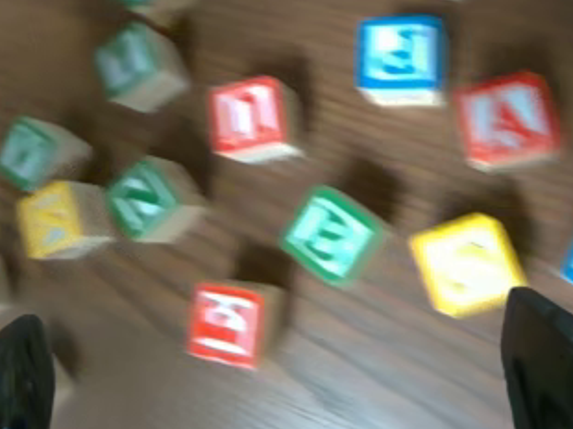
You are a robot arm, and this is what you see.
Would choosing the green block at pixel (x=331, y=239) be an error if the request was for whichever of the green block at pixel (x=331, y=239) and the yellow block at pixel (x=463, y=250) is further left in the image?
No

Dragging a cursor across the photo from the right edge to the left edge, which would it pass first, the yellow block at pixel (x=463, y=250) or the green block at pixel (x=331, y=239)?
The yellow block

